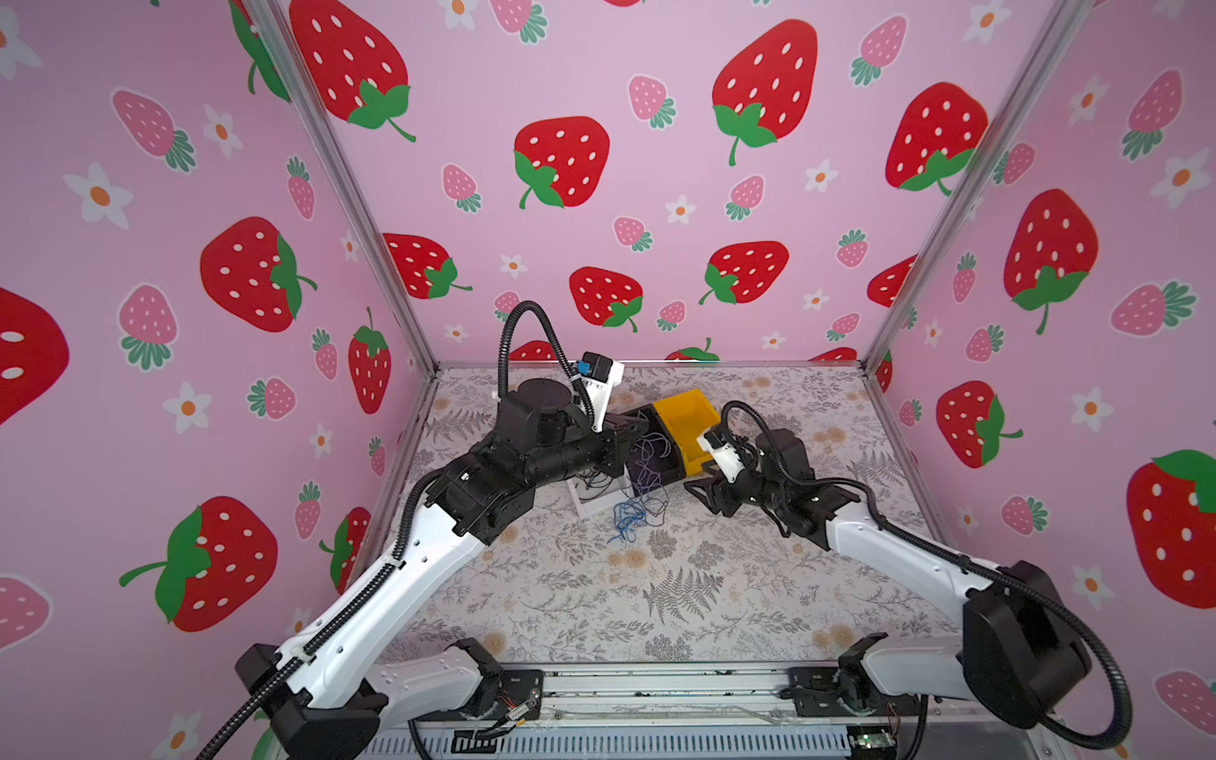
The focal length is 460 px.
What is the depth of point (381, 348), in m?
1.040
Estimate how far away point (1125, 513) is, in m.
0.625
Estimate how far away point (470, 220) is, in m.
0.958
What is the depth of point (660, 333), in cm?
119.0
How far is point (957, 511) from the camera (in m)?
0.944
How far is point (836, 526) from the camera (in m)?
0.585
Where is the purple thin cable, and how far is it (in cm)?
(631, 447), 61.6 cm
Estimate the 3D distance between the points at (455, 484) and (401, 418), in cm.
80.7
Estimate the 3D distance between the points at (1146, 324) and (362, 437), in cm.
130.7
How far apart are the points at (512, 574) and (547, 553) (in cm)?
7.5
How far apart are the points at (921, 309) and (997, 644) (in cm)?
88.1
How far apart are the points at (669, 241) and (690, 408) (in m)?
0.367
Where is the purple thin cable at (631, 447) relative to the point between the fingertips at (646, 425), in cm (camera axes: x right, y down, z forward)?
-2.2, 2.8, -2.9
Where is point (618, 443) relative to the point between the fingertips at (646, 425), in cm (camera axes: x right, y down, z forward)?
-3.8, 1.7, -9.8
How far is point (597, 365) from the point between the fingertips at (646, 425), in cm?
13.9
